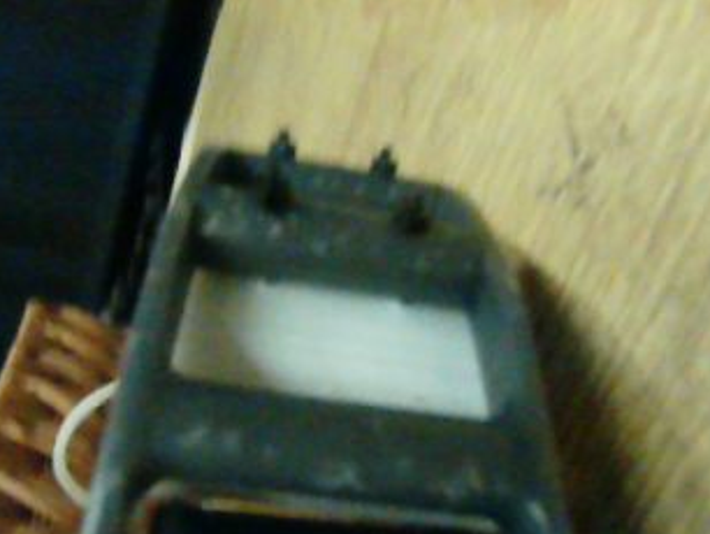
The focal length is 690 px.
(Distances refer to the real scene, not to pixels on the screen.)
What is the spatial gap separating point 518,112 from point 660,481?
56mm

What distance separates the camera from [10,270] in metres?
0.547

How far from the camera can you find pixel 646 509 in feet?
0.214

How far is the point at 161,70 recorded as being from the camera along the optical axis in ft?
1.858

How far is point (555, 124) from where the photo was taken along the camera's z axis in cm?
9.0

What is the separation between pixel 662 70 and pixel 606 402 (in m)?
0.038

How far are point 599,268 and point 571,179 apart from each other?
0.045 ft

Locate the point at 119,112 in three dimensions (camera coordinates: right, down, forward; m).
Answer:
(-0.217, -0.139, 0.559)

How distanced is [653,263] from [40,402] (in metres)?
0.214

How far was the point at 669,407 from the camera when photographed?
65 mm

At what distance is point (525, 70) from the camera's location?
10.1cm

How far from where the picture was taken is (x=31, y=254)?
55.2 centimetres

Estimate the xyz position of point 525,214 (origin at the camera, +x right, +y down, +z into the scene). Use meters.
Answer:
(0.023, -0.007, 0.092)

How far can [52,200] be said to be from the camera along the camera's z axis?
551 mm

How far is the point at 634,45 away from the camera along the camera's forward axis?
0.081 meters

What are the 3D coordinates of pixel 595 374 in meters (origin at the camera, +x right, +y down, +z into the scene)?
(0.026, 0.012, 0.075)
